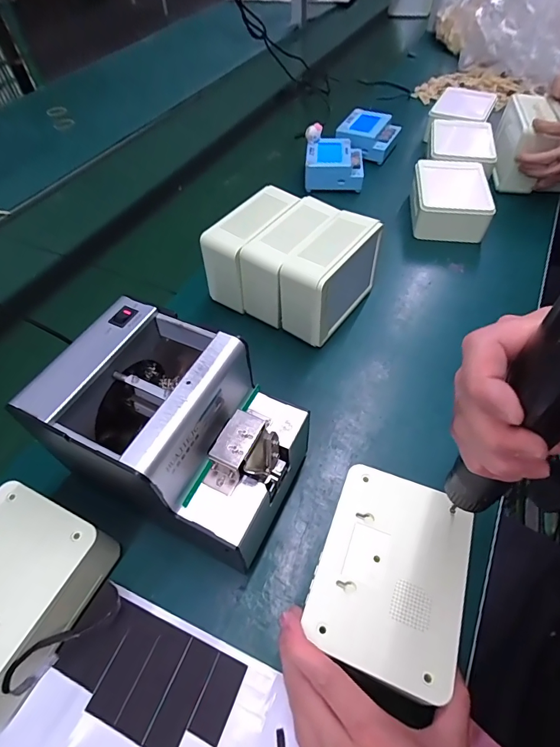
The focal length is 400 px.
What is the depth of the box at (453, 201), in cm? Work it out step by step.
Edge pixels: (409, 201), (494, 201)
Actual size ≈ 13.2 cm
Apparent size = 494 - 409 = 85 px
Distance from the camera = focal length × actual size / apparent size = 400 × 13.2 / 85 = 62.1 cm
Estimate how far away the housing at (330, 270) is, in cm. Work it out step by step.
Edge pixels: (378, 220), (282, 329)
Actual size ≈ 17.6 cm
Apparent size = √((378 - 282)² + (329 - 220)²) = 145 px
Distance from the camera = focal length × actual size / apparent size = 400 × 17.6 / 145 = 48.6 cm
